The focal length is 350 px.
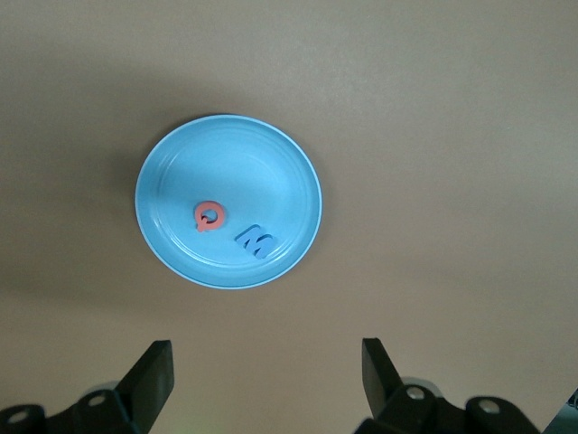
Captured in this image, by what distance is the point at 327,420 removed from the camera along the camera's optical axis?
0.543 m

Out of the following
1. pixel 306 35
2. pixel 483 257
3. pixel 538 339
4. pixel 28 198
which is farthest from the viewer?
pixel 538 339

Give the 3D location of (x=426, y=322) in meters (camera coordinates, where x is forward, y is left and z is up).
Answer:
(0.489, -0.191, -0.146)

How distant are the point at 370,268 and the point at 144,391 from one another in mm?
360

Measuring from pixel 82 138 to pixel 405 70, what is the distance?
1.118 feet

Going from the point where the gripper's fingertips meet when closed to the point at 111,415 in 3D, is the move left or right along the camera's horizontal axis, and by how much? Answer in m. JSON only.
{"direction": "left", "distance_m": 0.040}

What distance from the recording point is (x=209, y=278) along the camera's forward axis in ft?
1.338

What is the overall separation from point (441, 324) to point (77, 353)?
0.494m

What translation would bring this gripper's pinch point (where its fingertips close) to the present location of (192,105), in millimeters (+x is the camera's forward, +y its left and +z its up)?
(191, 89, 175)

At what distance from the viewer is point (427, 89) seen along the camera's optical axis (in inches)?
14.65

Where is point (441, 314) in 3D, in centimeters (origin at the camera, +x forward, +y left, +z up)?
(48.6, -21.0, -13.4)

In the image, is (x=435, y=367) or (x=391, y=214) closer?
(x=391, y=214)

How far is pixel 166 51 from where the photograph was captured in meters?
0.335

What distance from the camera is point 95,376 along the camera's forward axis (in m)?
0.467

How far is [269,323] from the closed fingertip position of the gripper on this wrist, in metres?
0.309

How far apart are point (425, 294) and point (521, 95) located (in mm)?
265

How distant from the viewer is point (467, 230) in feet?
1.446

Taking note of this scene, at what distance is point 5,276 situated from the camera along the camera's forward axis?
0.401 metres

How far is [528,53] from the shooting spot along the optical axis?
369mm

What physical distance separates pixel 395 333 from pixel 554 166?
0.960ft

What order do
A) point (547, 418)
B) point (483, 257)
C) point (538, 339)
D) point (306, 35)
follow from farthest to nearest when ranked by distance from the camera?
point (547, 418), point (538, 339), point (483, 257), point (306, 35)

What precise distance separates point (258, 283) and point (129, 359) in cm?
21.5

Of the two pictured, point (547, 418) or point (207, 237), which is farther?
point (547, 418)

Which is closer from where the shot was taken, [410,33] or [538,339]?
[410,33]

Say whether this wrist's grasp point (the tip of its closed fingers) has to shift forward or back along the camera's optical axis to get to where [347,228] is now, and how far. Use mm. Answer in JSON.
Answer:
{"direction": "forward", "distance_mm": 259}

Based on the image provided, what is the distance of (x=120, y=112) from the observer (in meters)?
0.351

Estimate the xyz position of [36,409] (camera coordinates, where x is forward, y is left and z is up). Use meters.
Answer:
(0.100, 0.073, -0.055)
